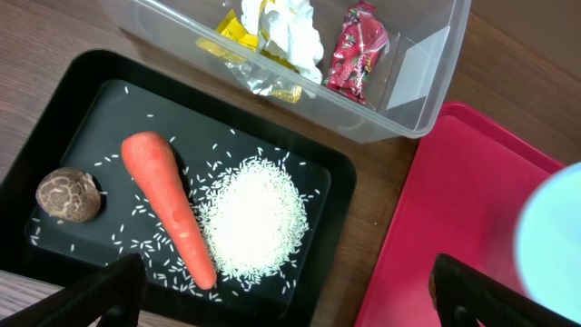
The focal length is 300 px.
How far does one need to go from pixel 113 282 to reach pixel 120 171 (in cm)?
22.4

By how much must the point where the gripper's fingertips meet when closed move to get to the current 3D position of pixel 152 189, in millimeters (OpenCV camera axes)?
(-116, -13, 154)

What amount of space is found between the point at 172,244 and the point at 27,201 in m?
0.123

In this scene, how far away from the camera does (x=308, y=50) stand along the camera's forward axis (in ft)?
0.979

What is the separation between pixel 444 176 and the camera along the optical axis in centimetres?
36.4

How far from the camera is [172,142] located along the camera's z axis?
286 mm

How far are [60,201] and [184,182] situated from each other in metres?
0.098

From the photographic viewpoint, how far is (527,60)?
1.400 ft

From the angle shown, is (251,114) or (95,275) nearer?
(95,275)

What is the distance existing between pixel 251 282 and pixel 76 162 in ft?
0.645

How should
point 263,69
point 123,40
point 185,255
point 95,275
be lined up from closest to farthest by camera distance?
point 95,275, point 263,69, point 185,255, point 123,40

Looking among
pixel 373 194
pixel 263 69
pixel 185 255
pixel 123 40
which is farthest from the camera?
pixel 373 194

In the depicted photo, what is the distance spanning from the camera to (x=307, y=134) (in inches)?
12.74

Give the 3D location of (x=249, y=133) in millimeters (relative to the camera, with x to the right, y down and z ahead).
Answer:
(-43, -32, 304)

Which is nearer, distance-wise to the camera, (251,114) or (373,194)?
(251,114)

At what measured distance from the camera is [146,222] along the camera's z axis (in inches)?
10.72

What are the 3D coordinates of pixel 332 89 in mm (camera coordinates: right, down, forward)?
(44, -80, 313)

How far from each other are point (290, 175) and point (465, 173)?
23.0 cm

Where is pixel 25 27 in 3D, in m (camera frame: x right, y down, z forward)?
(-0.241, -0.124, 0.265)

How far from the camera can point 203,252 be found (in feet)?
0.864

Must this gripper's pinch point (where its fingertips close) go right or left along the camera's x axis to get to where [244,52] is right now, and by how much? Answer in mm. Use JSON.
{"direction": "left", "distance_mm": 33}

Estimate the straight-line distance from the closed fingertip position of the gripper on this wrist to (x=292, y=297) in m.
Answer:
0.228

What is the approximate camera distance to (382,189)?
343 mm

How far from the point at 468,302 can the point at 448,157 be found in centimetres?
33.2

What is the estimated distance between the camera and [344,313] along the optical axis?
315 mm

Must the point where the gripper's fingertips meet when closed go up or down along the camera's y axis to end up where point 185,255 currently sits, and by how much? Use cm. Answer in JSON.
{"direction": "down", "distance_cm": 4.6}

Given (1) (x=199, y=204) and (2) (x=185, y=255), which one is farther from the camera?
(1) (x=199, y=204)
